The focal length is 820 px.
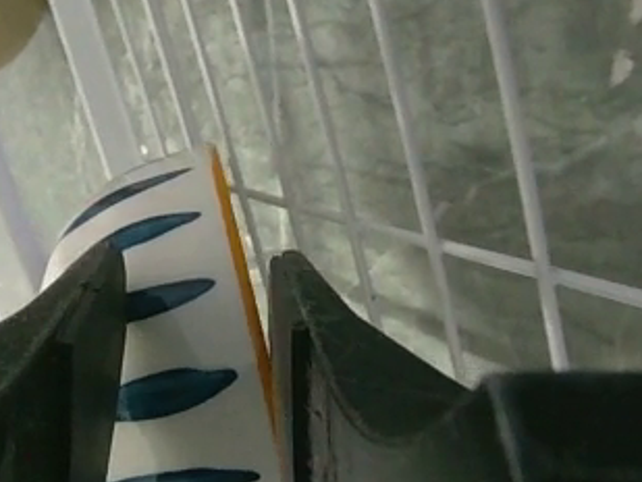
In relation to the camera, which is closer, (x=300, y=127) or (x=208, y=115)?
(x=300, y=127)

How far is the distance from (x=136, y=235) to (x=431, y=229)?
97mm

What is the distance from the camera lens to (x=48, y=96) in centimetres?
57.5

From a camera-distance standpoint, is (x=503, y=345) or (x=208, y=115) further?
(x=208, y=115)

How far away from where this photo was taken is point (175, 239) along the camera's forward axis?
0.529ft

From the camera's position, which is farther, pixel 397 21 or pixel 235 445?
pixel 397 21

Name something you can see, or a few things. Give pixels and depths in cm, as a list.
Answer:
- striped bowl (175, 399): 15.1 cm

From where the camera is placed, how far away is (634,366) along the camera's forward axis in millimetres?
192

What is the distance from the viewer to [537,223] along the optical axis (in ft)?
0.651

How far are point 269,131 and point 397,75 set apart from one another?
0.265 feet

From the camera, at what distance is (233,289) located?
156 mm

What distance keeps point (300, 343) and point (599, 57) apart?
0.095m

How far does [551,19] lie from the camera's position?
0.550ft

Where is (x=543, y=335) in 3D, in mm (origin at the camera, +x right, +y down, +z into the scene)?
(55, 23, 214)

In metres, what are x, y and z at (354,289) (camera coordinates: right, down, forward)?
(0.011, 0.017, 0.291)

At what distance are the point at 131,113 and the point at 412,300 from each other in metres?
0.223

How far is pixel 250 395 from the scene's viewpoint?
0.152m

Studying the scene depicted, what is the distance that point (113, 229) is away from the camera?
0.546ft
